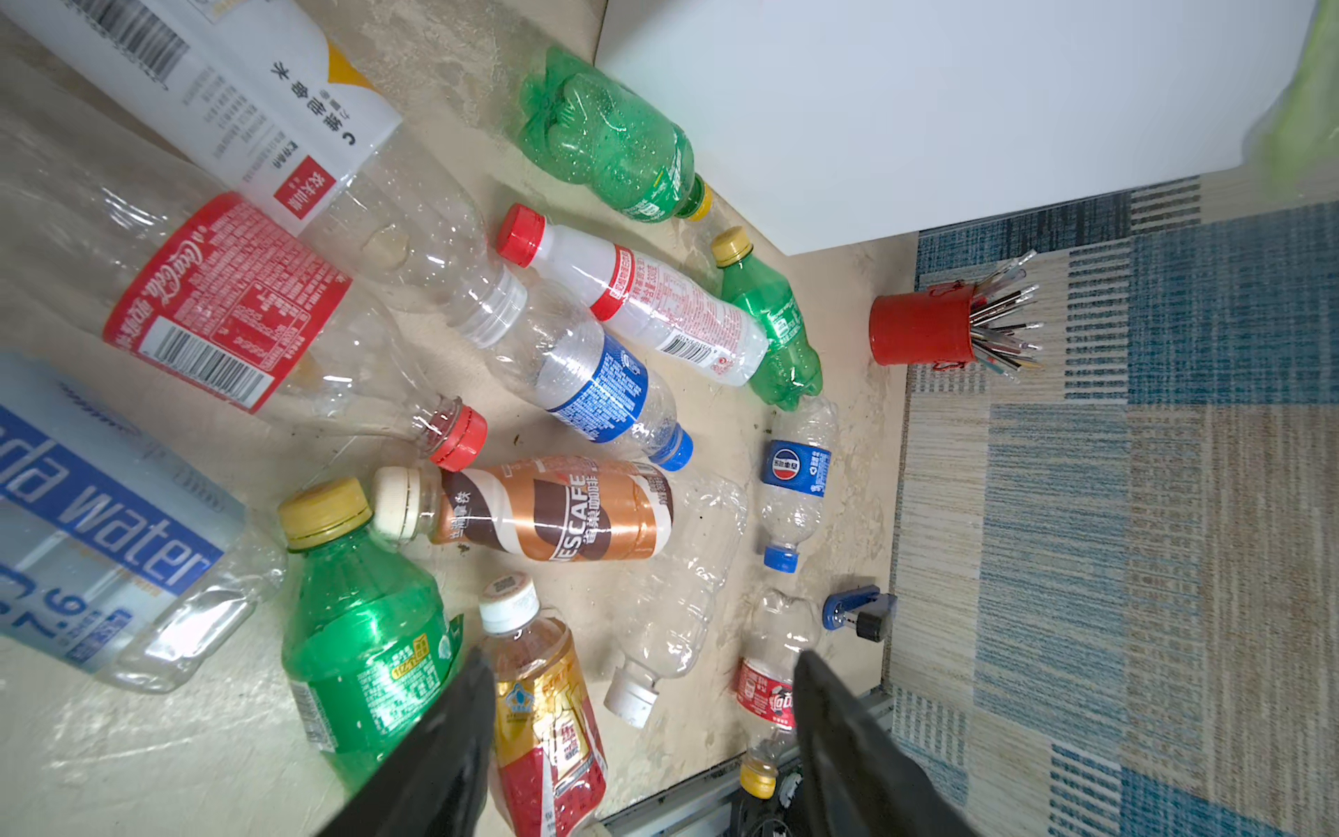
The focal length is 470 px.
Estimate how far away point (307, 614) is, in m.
0.18
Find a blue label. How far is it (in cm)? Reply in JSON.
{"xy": [602, 411], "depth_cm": 26.8}
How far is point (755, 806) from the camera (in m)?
0.45
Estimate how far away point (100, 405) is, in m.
0.15
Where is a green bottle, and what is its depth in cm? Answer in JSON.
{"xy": [369, 637], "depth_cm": 18.5}
